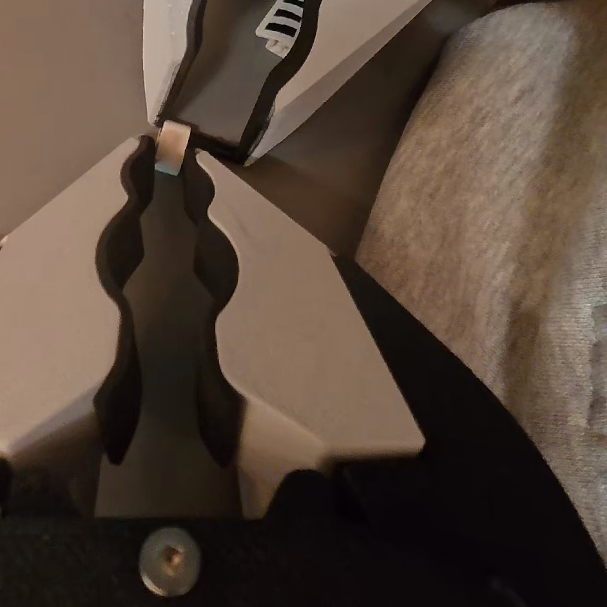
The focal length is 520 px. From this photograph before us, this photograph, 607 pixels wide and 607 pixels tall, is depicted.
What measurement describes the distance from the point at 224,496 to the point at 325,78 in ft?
0.37

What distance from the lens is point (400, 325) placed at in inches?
3.51

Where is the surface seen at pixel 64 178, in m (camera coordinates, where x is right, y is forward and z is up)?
(-0.066, 0.130, 0.034)

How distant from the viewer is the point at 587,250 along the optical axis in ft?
0.41

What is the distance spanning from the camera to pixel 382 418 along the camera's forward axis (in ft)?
0.25

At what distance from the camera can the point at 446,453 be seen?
2.92 inches

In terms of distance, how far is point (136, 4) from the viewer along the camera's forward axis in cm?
14.0

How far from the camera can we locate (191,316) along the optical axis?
14.5 cm

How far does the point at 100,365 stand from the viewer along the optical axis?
0.236ft

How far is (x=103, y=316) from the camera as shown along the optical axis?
79 millimetres

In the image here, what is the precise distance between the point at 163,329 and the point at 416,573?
97 mm

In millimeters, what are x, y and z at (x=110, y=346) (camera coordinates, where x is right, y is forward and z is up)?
(-29, 75, -6)

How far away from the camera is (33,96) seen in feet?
0.41

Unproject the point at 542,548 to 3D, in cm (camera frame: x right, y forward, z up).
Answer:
(2.3, 6.8, -2.4)
